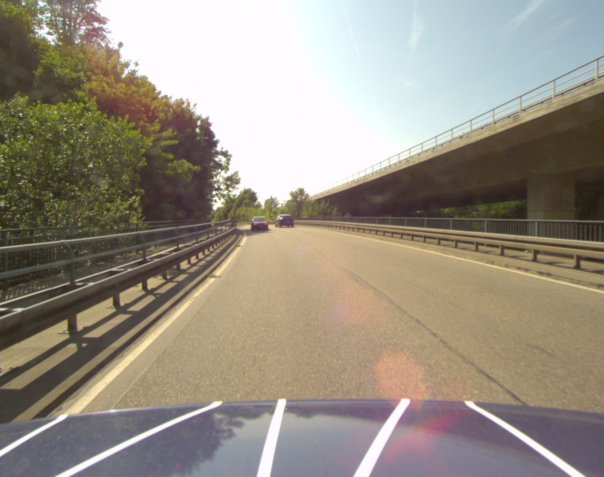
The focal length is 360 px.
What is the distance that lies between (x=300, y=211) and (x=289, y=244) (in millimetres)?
36289

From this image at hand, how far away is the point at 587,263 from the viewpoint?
763 cm

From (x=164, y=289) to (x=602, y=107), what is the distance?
2266cm

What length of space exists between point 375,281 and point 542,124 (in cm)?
1960

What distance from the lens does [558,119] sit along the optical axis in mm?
21016

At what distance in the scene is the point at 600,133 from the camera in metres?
21.8

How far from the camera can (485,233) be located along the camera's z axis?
1341 centimetres

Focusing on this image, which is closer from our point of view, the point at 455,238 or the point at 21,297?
the point at 21,297

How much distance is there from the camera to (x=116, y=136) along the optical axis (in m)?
13.0

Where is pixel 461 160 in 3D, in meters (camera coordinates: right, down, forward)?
(13.95, -6.95, 32.69)

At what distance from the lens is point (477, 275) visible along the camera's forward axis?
930 centimetres

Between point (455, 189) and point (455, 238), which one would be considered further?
point (455, 189)

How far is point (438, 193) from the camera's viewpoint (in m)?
40.3

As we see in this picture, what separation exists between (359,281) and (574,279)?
4479 millimetres

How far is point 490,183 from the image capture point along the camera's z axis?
32.3m

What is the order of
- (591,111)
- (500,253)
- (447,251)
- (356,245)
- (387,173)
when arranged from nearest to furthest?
(500,253)
(447,251)
(356,245)
(591,111)
(387,173)

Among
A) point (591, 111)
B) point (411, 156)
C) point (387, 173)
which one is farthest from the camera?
point (387, 173)

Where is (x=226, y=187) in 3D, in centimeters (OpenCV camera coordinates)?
(-957, -644, 4504)

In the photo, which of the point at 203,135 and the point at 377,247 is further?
the point at 203,135

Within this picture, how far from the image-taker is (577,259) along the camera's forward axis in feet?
25.7

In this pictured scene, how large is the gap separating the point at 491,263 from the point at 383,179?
35755mm

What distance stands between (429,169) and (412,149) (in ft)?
10.7

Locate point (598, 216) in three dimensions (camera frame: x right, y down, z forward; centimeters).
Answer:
(4200, -331, 5430)
